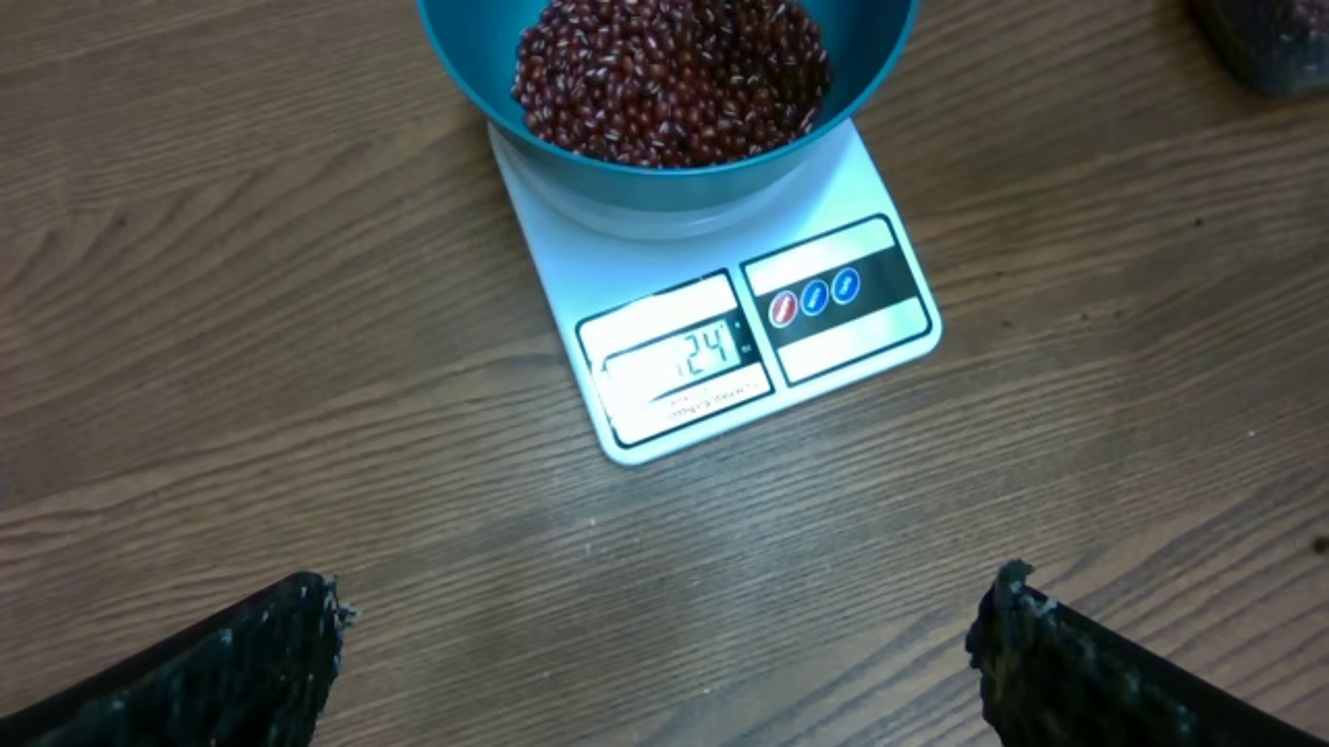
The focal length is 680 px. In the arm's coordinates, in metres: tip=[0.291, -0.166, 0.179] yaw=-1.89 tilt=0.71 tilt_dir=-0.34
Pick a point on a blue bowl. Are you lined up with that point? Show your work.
Blue bowl: at (603, 179)
Where the gripper would land if it went straight down: (654, 572)
Error right in the image ≈ -0.020 m
Error up in the image ≈ 0.123 m
Image right, in the arm's axes = (cos(yaw), sin(yaw)) = (cos(-1.89), sin(-1.89)) = (-0.314, -0.949)
Image up, in the arm's axes = (-sin(yaw), cos(yaw)) = (0.949, -0.314)
Move = error right × image right + error up × image up = -0.020 × (-0.314, -0.949) + 0.123 × (0.949, -0.314) = (0.123, -0.020) m
Target = tip + move = (0.291, -0.166) + (0.123, -0.020) = (0.414, -0.186) m
Distance to move = √(0.123² + (-0.020)²) = 0.125 m
Lined up (within 0.02 m)? 0.125 ≥ 0.02, so no
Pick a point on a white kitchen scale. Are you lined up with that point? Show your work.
White kitchen scale: at (744, 303)
Where the gripper would land if it went straight down: (654, 572)
Error right in the image ≈ 0.035 m
Error up in the image ≈ 0.108 m
Image right, in the arm's axes = (cos(yaw), sin(yaw)) = (cos(-1.89), sin(-1.89)) = (-0.314, -0.949)
Image up, in the arm's axes = (-sin(yaw), cos(yaw)) = (0.949, -0.314)
Move = error right × image right + error up × image up = 0.035 × (-0.314, -0.949) + 0.108 × (0.949, -0.314) = (0.092, -0.067) m
Target = tip + move = (0.291, -0.166) + (0.092, -0.067) = (0.383, -0.233) m
Distance to move = √(0.092² + (-0.067)²) = 0.114 m
Lined up (within 0.02 m)? 0.114 ≥ 0.02, so no
